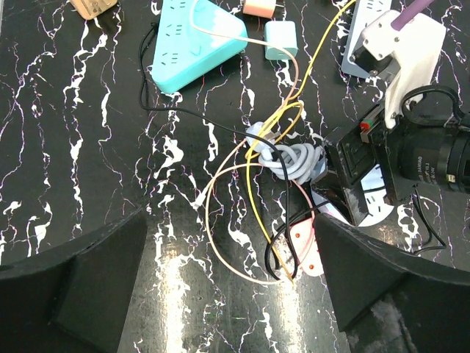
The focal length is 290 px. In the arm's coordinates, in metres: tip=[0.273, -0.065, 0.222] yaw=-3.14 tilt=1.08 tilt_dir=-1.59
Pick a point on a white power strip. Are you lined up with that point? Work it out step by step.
White power strip: pixel (363, 16)
Where the gripper would land if lowered vertically: (226, 231)
Error right in the image: about 0.183 m
Error up in the image: about 0.295 m
Image right, in the arm's axes = (cos(yaw), sin(yaw)) = (cos(-3.14), sin(-3.14)) = (-1.000, -0.002)
Image up, in the arm's axes = (-sin(yaw), cos(yaw)) = (0.002, -1.000)
Move = error right * image right + error up * image up = 0.183 * (-1.000, -0.002) + 0.295 * (0.002, -1.000) = (-0.182, -0.295) m
New position = tip + move = (0.273, -0.065) + (-0.182, -0.295) = (0.091, -0.360) m
Length of the move = sqrt((-0.182)^2 + (-0.295)^2) = 0.347 m
Lined up (within 0.02 m)? 0.347 >= 0.02, so no
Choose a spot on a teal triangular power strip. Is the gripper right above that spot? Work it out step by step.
Teal triangular power strip: pixel (186, 51)
Where the gripper would land if lowered vertically: (226, 231)
Error right in the image: about -0.056 m
Error up in the image: about 0.220 m
Image right, in the arm's axes = (cos(yaw), sin(yaw)) = (cos(-3.14), sin(-3.14)) = (-1.000, -0.002)
Image up, in the arm's axes = (-sin(yaw), cos(yaw)) = (0.002, -1.000)
Move = error right * image right + error up * image up = -0.056 * (-1.000, -0.002) + 0.220 * (0.002, -1.000) = (0.056, -0.220) m
New position = tip + move = (0.273, -0.065) + (0.056, -0.220) = (0.329, -0.285) m
Length of the move = sqrt(0.056^2 + (-0.220)^2) = 0.227 m
Lined up (within 0.02 m)? 0.227 >= 0.02, so no
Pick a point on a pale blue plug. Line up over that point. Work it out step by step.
Pale blue plug: pixel (280, 32)
Where the gripper would land if lowered vertically: (226, 231)
Error right in the image: about 0.066 m
Error up in the image: about 0.264 m
Image right, in the arm's axes = (cos(yaw), sin(yaw)) = (cos(-3.14), sin(-3.14)) = (-1.000, -0.002)
Image up, in the arm's axes = (-sin(yaw), cos(yaw)) = (0.002, -1.000)
Move = error right * image right + error up * image up = 0.066 * (-1.000, -0.002) + 0.264 * (0.002, -1.000) = (-0.065, -0.264) m
New position = tip + move = (0.273, -0.065) + (-0.065, -0.264) = (0.208, -0.329) m
Length of the move = sqrt((-0.065)^2 + (-0.264)^2) = 0.272 m
Lined up before moving (within 0.02 m)? 0.272 >= 0.02, so no
